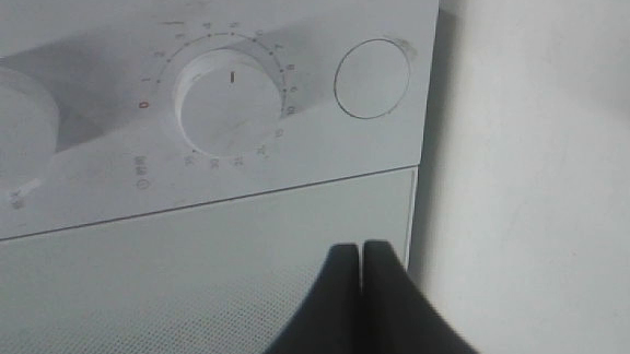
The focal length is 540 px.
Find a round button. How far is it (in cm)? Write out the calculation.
Location: (372, 79)
Endpoints: (335, 97), (407, 62)
Size in the image = √((407 - 335)² + (97 - 62)²) = 80 px
Real size ≈ 3.4 cm
Distance = focal length × real size / size in the image = 540 × 3.4 / 80 = 22.9 cm
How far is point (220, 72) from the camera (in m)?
0.187
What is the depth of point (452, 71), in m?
0.247
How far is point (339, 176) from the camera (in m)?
0.244
